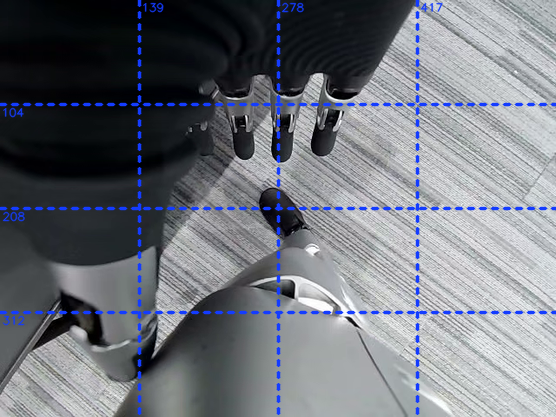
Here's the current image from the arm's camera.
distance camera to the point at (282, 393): 7.6 cm
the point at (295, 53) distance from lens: 7.8 cm
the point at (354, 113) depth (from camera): 57.4 cm
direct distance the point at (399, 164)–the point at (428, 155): 6.2 cm
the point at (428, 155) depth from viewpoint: 56.3 cm
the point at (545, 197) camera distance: 54.9 cm
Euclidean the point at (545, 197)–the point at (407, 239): 28.9 cm
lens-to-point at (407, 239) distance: 56.3 cm
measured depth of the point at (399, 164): 56.6 cm
